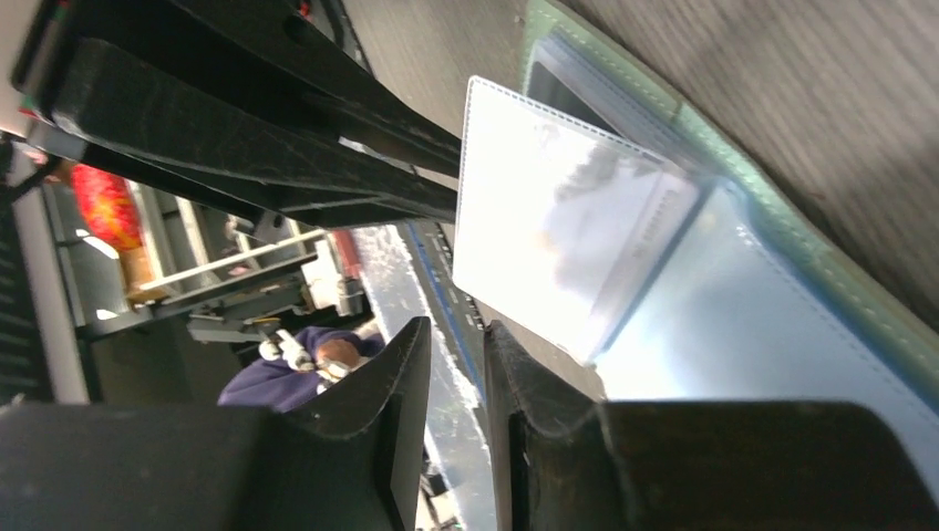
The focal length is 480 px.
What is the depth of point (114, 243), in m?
3.74
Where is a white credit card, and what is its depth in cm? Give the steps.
Location: (578, 204)
Edges: (463, 164), (648, 276)
Apparent size = √((648 - 463)² + (276 - 164)²) = 216 px
Physical size ≈ 6.1 cm
Depth = focal length · physical size / apparent size = 480 · 6.1 / 216 = 13.6 cm
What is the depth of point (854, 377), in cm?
8.6
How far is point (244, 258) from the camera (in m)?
3.87
